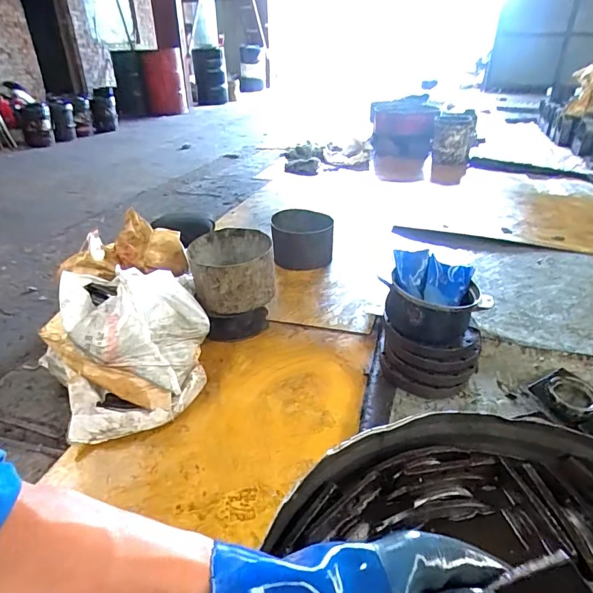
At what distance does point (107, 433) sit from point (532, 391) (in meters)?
1.122

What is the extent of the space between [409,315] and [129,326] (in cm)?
76.6

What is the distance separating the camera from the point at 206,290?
4.582ft

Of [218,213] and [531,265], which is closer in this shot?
[531,265]

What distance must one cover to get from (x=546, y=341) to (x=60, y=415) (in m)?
1.455

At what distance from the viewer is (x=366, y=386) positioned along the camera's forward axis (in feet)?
4.114

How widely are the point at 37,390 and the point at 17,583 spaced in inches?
46.10

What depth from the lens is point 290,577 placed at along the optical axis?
0.294 m

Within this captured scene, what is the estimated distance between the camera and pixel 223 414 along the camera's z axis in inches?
46.80

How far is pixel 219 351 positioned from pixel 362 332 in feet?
1.607

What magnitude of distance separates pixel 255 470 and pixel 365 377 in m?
0.428

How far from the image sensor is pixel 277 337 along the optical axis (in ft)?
4.922

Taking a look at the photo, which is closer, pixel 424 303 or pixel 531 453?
pixel 531 453

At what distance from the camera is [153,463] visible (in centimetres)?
107.4

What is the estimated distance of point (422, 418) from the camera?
0.602 meters

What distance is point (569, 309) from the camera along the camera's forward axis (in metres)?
1.540

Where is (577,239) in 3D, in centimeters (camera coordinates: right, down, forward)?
(129.5, -26.2, 199.8)

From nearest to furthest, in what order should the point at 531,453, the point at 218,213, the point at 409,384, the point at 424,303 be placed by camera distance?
the point at 531,453, the point at 424,303, the point at 409,384, the point at 218,213

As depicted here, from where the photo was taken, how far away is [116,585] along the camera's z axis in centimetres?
28.7

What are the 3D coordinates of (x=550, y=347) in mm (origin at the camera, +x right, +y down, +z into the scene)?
(783, 157, 1338)

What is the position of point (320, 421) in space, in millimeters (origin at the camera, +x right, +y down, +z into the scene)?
(65, 335, 1162)

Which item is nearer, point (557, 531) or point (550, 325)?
point (557, 531)

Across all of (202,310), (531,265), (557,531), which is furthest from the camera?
(531,265)
